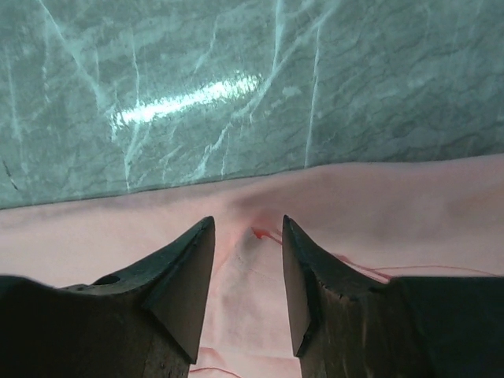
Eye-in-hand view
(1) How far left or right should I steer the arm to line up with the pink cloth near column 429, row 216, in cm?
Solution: 8.9 centimeters right
